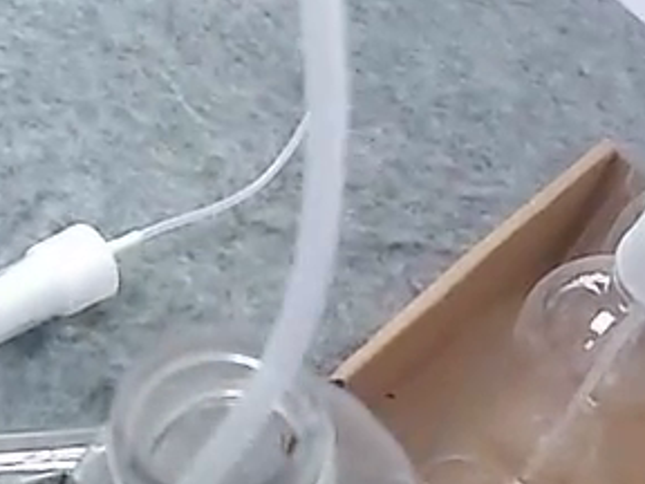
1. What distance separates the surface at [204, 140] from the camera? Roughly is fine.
Around 358 mm.
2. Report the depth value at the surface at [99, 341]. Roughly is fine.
Around 287 mm.
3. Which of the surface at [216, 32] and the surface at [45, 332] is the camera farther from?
The surface at [216, 32].
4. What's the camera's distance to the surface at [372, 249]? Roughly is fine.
Around 347 mm.
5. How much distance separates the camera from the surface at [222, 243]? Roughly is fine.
Around 328 mm.
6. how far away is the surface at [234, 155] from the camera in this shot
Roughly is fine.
Around 357 mm.
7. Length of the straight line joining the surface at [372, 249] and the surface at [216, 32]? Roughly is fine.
Around 116 mm.
